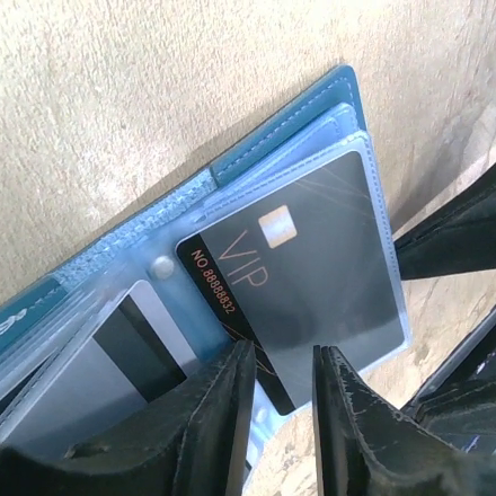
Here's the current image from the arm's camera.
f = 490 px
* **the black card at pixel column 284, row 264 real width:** 5 cm.
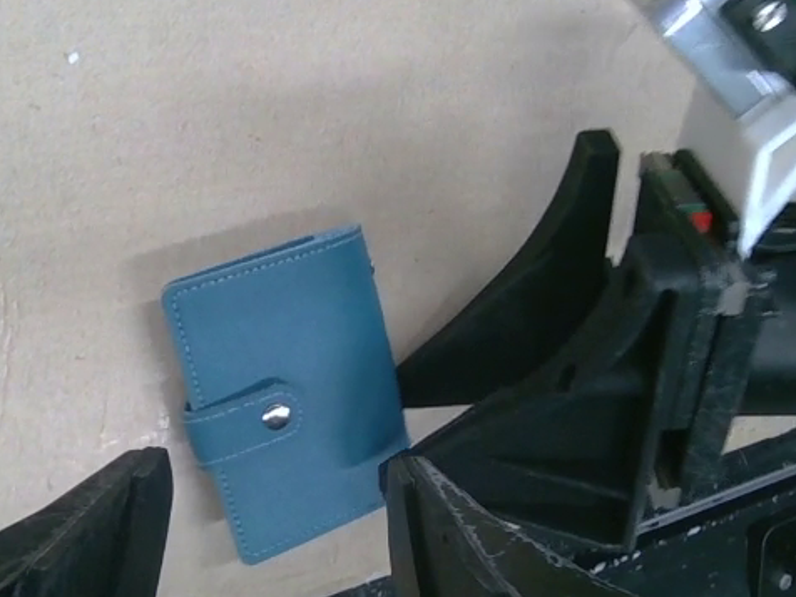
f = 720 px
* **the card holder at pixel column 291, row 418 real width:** 8 cm.
